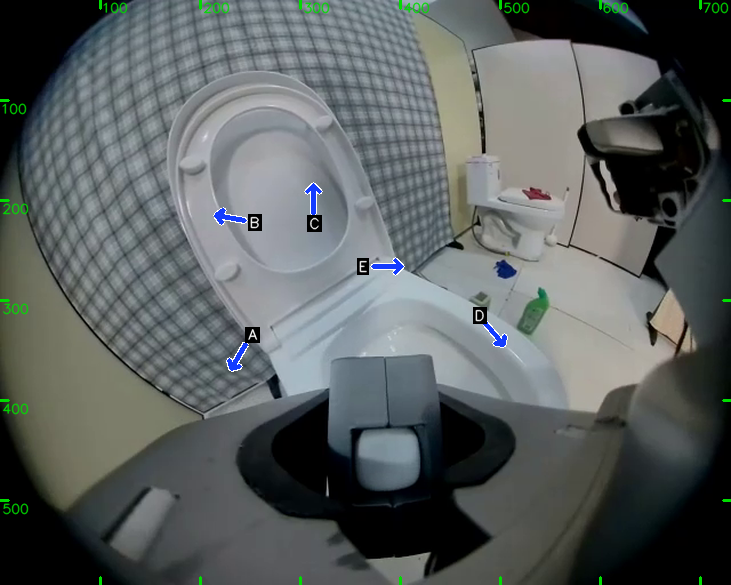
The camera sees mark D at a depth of 220mm.
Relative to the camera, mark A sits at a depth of 562mm.
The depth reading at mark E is 946mm.
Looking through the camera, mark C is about 323mm away.
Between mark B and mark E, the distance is 854mm.
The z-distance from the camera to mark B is 201mm.
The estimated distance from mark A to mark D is 874mm.
